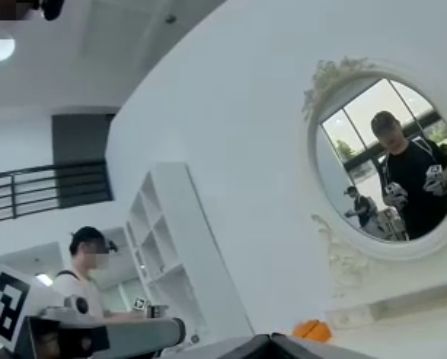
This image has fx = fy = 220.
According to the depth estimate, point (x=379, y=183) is 23.4 inches from the camera.
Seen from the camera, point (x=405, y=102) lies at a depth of 20.4 inches.
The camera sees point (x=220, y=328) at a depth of 41.1 inches.
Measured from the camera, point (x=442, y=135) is 17.3 inches away.
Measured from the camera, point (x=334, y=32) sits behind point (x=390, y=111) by 4.4 inches.
